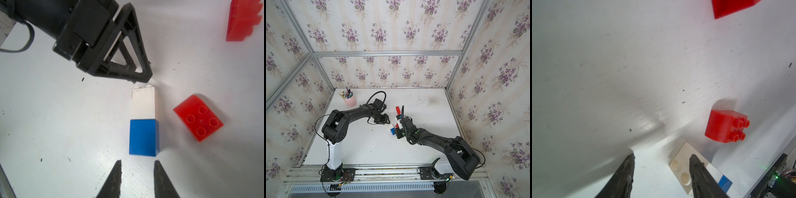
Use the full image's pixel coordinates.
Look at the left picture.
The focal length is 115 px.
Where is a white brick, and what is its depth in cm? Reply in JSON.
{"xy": [143, 103], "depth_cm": 14.7}
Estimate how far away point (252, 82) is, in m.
0.137
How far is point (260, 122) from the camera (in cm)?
12.6
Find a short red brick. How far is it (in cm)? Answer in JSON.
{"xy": [199, 118], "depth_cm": 13.1}
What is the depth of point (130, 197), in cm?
15.0
